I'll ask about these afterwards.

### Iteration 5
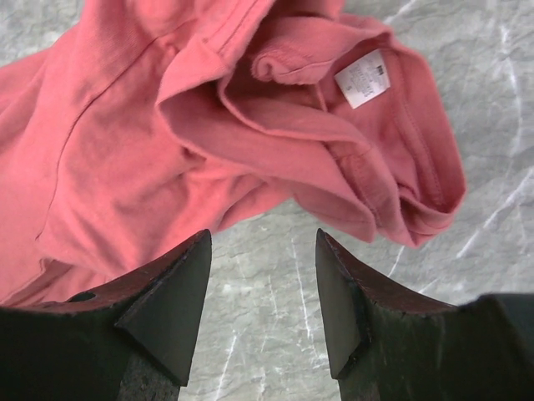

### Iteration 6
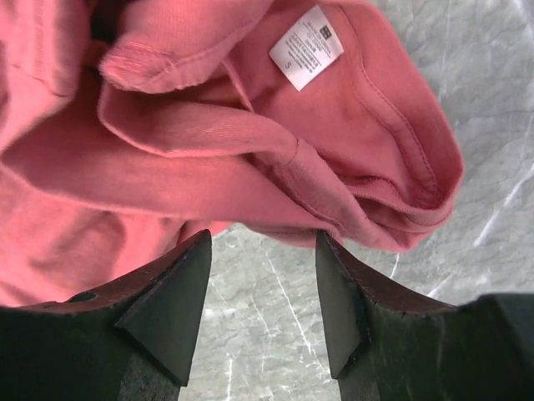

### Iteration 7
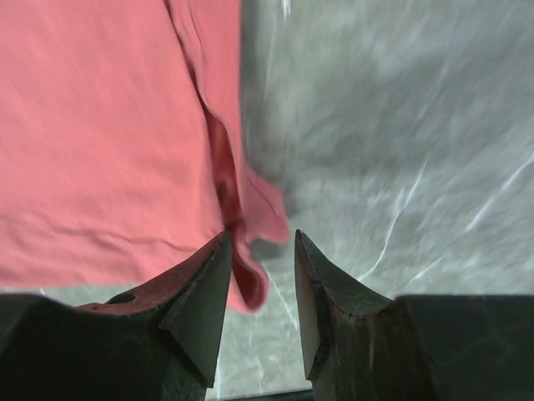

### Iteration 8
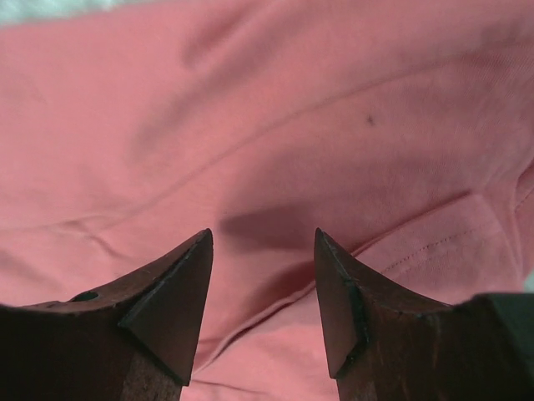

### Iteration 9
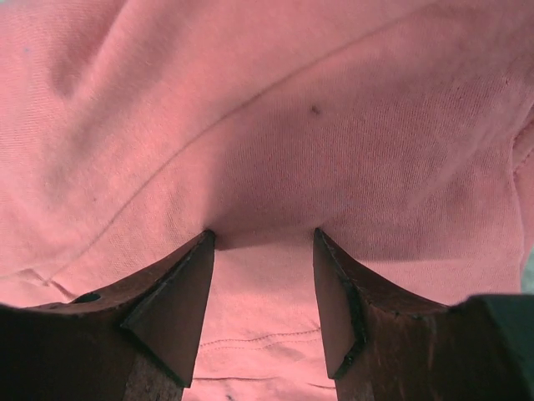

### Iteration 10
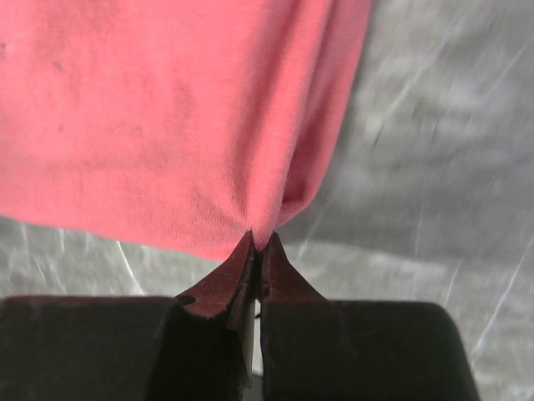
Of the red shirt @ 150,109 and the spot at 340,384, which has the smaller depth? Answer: the spot at 340,384
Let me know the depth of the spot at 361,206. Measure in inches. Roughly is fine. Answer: 6 inches
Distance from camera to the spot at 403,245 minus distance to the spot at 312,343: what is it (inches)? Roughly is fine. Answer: 5 inches
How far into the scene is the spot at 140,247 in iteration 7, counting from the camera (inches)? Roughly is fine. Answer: 8 inches
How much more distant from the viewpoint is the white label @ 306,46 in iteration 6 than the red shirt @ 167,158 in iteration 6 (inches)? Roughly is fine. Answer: 1 inch
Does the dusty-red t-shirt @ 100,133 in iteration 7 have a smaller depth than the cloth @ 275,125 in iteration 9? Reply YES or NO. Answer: NO
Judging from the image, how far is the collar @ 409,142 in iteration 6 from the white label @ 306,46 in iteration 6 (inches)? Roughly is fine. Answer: 3 inches
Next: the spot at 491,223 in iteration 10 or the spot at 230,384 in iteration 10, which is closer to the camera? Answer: the spot at 230,384 in iteration 10
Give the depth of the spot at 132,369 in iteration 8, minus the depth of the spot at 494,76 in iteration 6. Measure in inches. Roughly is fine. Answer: -4 inches
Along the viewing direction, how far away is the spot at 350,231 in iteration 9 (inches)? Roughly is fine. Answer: 6 inches
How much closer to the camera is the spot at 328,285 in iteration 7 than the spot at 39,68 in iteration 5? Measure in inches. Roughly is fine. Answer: 5 inches
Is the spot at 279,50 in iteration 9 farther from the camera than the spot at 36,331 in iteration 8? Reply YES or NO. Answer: YES
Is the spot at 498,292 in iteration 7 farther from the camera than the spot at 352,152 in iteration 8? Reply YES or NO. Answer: YES
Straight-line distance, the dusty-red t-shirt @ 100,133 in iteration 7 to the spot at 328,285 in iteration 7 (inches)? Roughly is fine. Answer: 6 inches
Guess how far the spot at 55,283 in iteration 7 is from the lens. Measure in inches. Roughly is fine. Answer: 9 inches
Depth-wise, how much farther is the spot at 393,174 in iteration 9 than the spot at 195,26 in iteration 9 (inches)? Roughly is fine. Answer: 1 inch
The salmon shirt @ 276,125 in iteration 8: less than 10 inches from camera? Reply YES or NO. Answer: YES
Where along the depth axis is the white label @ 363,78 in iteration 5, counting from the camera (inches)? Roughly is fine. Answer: 8 inches
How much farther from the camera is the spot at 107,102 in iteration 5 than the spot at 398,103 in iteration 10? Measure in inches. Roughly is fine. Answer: 2 inches
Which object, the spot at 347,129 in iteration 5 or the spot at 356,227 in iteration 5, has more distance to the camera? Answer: the spot at 356,227 in iteration 5
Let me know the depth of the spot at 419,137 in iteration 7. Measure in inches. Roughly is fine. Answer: 6 inches
